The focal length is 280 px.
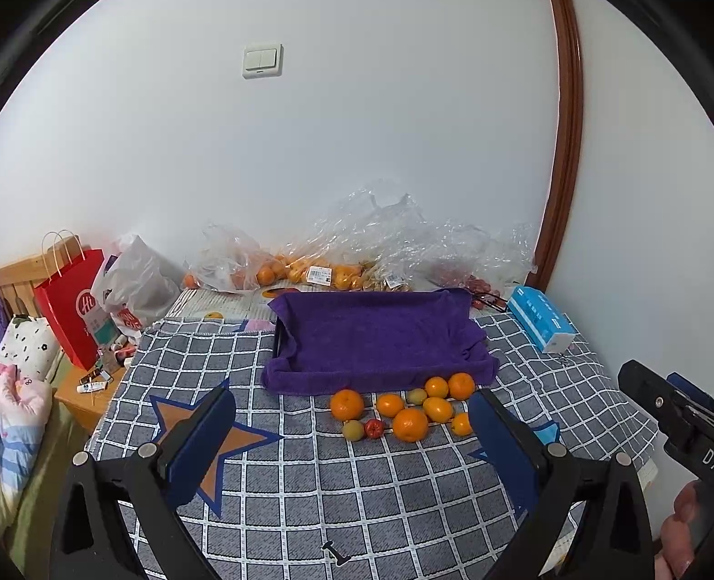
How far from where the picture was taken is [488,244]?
0.675m

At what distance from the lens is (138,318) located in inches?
20.81

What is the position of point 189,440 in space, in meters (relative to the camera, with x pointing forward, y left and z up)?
(0.065, 0.051, -0.045)

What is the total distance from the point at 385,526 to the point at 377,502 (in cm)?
2.9

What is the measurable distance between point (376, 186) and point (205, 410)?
2.015 feet

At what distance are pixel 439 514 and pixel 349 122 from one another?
0.697 metres

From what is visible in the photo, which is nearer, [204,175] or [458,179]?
[204,175]

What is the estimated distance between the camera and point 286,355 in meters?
0.392

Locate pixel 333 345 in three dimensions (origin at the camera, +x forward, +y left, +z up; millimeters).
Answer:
(442, 37, -89)

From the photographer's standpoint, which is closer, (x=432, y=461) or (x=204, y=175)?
(x=432, y=461)

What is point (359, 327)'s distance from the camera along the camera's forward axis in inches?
19.34

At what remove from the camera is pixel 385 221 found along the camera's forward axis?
24.36 inches

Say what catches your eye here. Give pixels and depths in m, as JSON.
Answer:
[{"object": "checked bedspread", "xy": [311, 495], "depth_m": 0.229}, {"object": "purple-towel-lined tray", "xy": [380, 340], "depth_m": 0.462}, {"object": "loose oranges", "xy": [410, 423], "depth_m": 0.292}]

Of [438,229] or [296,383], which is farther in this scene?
[438,229]

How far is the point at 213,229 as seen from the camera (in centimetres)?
45.2

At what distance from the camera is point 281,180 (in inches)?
23.14

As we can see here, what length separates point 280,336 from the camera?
43.3cm

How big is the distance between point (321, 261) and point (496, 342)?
40.0 centimetres
